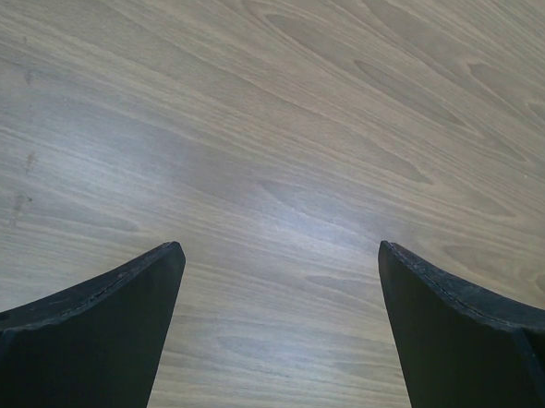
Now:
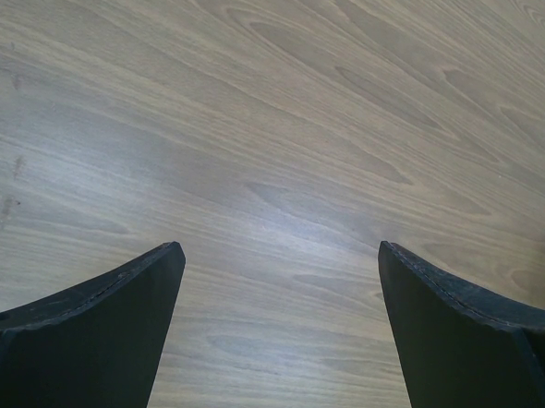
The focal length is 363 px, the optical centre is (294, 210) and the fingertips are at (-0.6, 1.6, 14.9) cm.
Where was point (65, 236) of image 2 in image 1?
[75, 233]
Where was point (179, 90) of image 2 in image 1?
[192, 85]
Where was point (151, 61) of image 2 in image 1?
[164, 55]
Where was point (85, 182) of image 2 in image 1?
[96, 178]
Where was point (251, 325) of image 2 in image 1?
[262, 326]
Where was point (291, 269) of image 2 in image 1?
[304, 270]
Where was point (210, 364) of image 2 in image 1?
[219, 365]
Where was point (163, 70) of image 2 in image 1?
[176, 64]
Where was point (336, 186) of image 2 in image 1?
[353, 185]
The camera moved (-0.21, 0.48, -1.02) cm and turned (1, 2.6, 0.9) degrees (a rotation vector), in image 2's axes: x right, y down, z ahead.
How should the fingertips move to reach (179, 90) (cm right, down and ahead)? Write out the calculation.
Match in image 1: (192, 85)
Lens distortion: small
With the camera's turn undone = (192, 85) rotated by (-1, -2.6, -0.9) degrees = (173, 92)
Disparity in x = 173 - 179 = -6 px, too small to triangulate
Estimated depth ~ 30.1 cm
Right of the camera = (x - centre x) * depth / focal length = (179 - 294) * 30.1 / 363 = -9.5 cm
Down from the camera = (y - centre y) * depth / focal length = (90 - 210) * 30.1 / 363 = -10.0 cm
Offset = (right, down, depth) - fingertips = (-9.5, -10.0, 30.1) - (-0.6, 1.6, 14.9) = (-8.9, -11.6, 15.2) cm
Between the fingers? no
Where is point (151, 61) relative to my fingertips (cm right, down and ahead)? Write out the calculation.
Match in image 1: (164, 55)
Lens distortion: small
With the camera's turn undone = (164, 55) rotated by (-1, -2.6, -0.9) degrees = (144, 62)
Disparity in x = 144 - 151 = -7 px, too small to triangulate
Estimated depth ~ 29.3 cm
Right of the camera ~ -11.6 cm
Down from the camera ~ -12.2 cm
Offset = (right, down, depth) - fingertips = (-11.6, -12.2, 29.3) - (-0.6, 1.6, 14.9) = (-11.0, -13.8, 14.4) cm
Between the fingers? no
